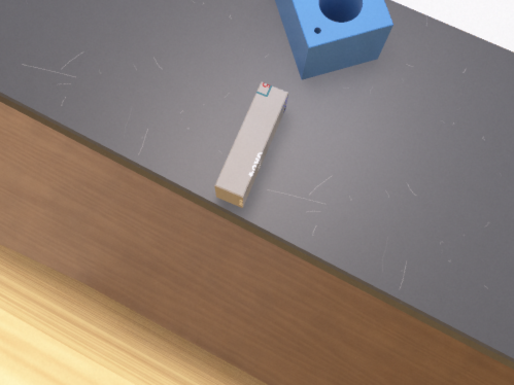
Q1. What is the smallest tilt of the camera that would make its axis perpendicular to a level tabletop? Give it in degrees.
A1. 13 deg

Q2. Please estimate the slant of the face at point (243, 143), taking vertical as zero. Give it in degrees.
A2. 90 deg

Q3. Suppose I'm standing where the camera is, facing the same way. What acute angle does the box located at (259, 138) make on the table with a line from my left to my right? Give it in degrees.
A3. 67 deg

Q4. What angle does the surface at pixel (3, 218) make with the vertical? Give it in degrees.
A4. 90 deg

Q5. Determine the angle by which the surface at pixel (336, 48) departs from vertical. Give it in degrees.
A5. 0 deg

